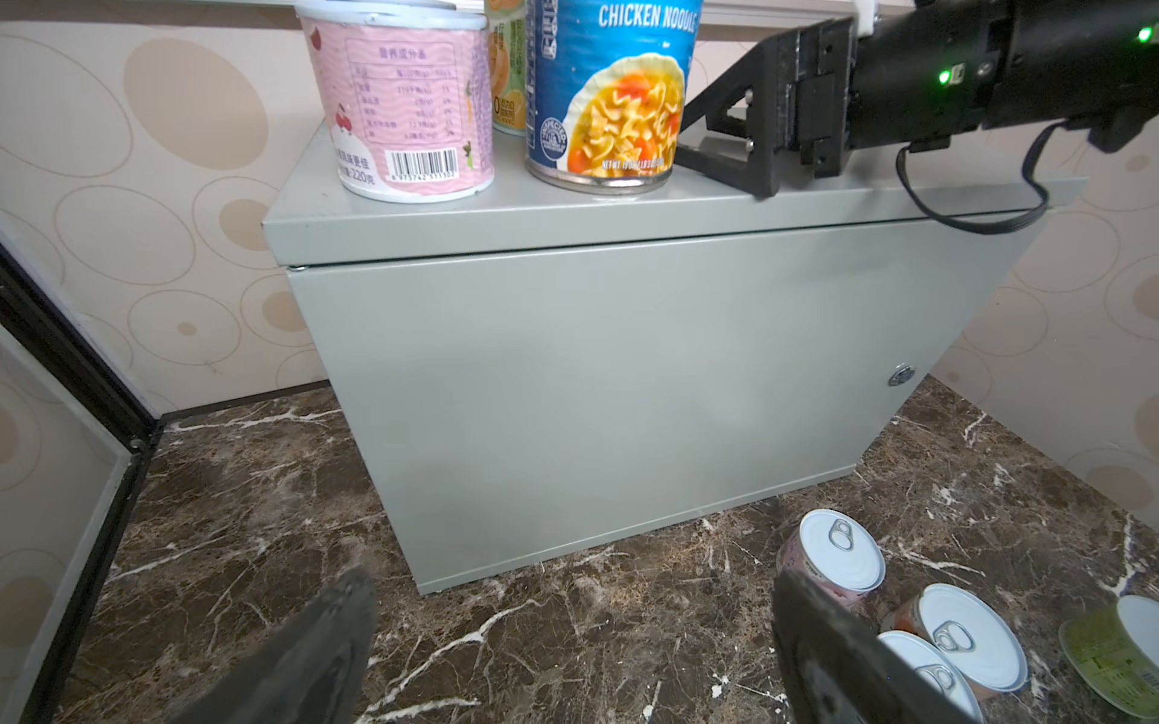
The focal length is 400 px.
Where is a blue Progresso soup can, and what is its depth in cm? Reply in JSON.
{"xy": [609, 53], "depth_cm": 16.8}
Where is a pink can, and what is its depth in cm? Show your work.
Pixel: (400, 58)
Edges: (323, 104), (489, 96)
Span in the image = √((489 - 323)² + (104 - 96)²) = 166 px
True span ≈ 6.7 cm
Distance from the camera = focal length · true span / span in the image = 400 · 6.7 / 166 = 16.1 cm
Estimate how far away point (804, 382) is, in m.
0.359
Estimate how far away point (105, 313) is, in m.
0.460
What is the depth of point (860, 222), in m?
0.259
